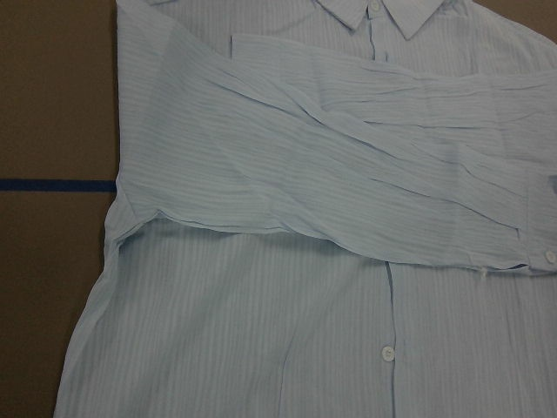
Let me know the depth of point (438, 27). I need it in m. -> 0.462 meters.
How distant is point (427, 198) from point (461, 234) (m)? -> 0.047 meters.
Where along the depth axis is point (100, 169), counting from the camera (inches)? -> 13.1 inches.
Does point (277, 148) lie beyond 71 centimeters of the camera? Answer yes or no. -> No.
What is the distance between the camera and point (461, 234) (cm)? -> 38.9 centimeters.
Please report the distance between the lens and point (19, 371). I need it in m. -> 0.282 meters.
